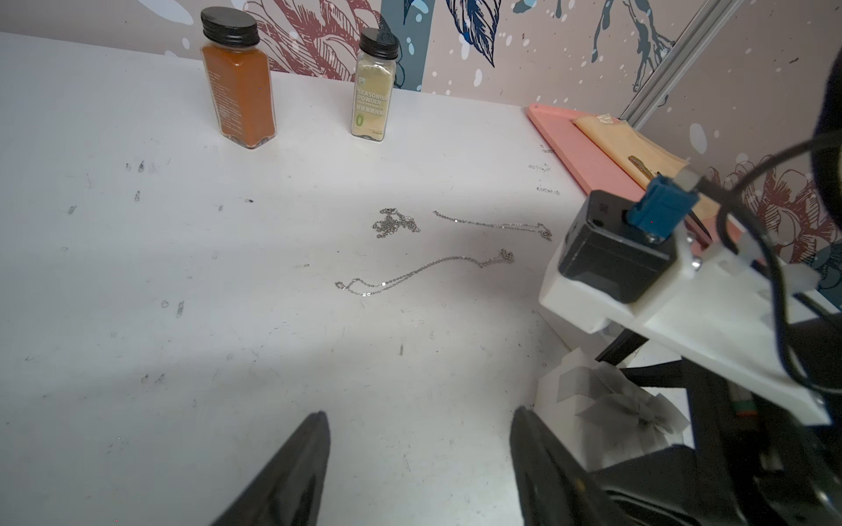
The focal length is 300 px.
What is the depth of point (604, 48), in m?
0.609
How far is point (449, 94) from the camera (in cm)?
57.4
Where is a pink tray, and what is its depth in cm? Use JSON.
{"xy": [578, 155], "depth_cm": 51.6}
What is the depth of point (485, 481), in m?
0.192
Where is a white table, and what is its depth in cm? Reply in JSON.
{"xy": [181, 364], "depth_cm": 18.7}
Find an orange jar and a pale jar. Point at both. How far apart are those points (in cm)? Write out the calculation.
Orange jar: pixel (237, 86), depth ~ 27.1 cm
Pale jar: pixel (374, 90), depth ~ 34.0 cm
Gap in the image plane ~ 12.0 cm
Depth gap = 34.0 - 27.1 = 6.9 cm
Total distance = sqrt(gap in the image plane**2 + depth gap**2) = sqrt(12.0**2 + 6.9**2) = 13.8 cm
